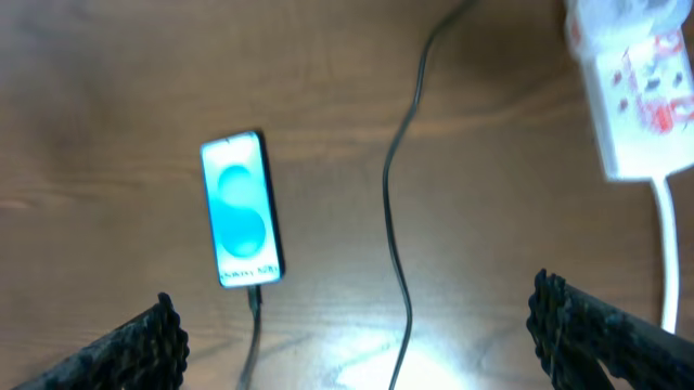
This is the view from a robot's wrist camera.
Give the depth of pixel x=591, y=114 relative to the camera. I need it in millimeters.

306 millimeters

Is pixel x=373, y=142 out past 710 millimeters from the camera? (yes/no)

no

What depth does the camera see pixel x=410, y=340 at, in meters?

0.333 meters

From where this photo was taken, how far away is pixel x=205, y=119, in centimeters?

39.7 centimeters

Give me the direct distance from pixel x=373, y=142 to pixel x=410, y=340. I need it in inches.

7.6 inches

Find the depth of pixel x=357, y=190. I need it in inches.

13.9 inches

